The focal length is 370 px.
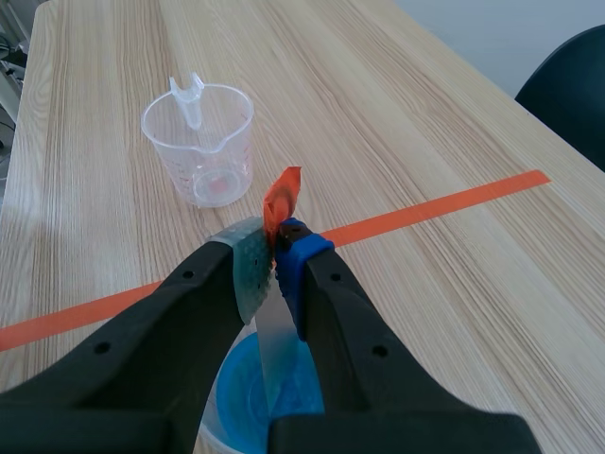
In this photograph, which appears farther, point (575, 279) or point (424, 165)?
point (424, 165)

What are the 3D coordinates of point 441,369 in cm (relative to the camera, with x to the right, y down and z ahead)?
(9.7, 10.5, 26.6)

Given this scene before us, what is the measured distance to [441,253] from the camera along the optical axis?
327 mm

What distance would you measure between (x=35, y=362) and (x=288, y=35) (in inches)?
20.76

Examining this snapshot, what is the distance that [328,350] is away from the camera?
0.08 meters

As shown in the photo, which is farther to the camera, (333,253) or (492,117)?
(492,117)

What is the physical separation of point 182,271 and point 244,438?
17.2cm

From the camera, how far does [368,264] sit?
1.051 ft

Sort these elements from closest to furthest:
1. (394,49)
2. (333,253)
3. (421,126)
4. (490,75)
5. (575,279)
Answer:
1. (333,253)
2. (575,279)
3. (421,126)
4. (394,49)
5. (490,75)

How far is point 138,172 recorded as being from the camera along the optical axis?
0.39 metres

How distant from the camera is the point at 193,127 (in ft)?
1.19

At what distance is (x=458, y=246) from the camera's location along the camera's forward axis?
33.1 centimetres

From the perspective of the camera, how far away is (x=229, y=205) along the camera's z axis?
363 millimetres

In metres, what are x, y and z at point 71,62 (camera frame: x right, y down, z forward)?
(-0.344, -0.235, 0.529)

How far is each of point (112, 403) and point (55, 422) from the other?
15mm

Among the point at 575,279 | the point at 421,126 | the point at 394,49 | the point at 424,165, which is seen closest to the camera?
the point at 575,279

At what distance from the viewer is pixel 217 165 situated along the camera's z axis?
1.008 feet

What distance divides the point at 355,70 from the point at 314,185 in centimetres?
22.8

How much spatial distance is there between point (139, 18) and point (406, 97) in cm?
47.2

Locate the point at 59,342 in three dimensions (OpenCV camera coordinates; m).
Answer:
(-0.191, 0.090, 0.279)

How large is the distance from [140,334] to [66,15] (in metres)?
0.77

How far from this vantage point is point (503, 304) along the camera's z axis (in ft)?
0.97

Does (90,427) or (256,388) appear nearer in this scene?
(90,427)
